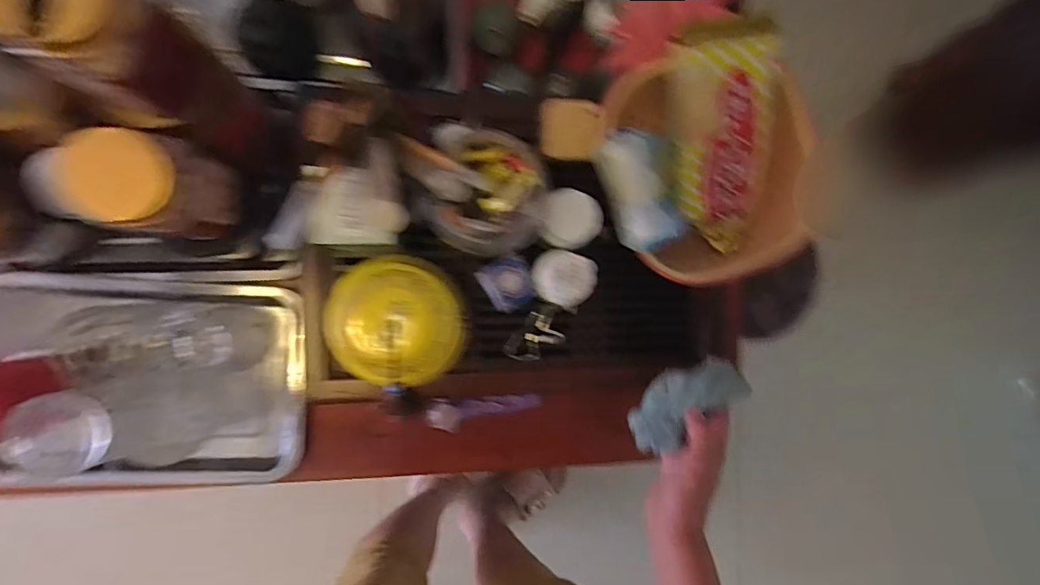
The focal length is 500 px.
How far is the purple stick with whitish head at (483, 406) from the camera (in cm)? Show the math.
Endpoints: (424, 411), (541, 403)
Actual size ~ 13.6 cm
Apparent size = sqrt((541 - 424)**2 + (411 - 403)**2) = 117 px
Depth = focal length * actual size / apparent size = 500 * 13.6 / 117 = 58.1 cm
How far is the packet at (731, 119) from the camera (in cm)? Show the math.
Endpoints: (726, 17), (726, 253)
Actual size ~ 22.3 cm
Apparent size = 253 - 17 = 236 px
Depth = focal length * actual size / apparent size = 500 * 22.3 / 236 = 47.2 cm
